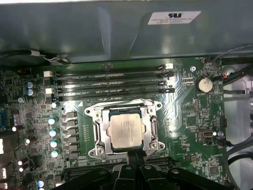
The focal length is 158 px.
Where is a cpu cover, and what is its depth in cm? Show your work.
Position in the image: (150, 127)
Opposite edges: (94, 132), (157, 126)
Apparent size = √((157 − 94)² + (132 − 126)²) = 63 px
Actual size ≈ 8.2 cm
Distance from the camera = focal length × actual size / apparent size = 158 × 8.2 / 63 = 20.6 cm
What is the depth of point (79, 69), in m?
0.201
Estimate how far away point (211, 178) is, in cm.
22.3
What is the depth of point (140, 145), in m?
0.204
